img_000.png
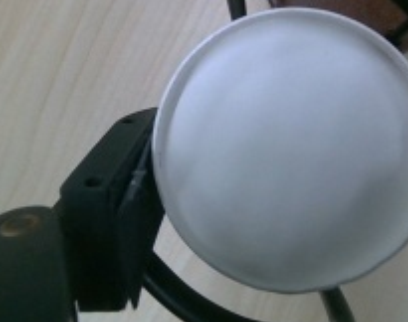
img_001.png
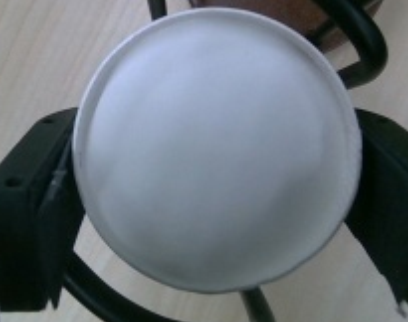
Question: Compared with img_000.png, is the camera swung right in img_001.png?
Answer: yes

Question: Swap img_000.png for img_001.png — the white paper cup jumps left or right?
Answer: left

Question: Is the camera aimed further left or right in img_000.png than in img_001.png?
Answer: left

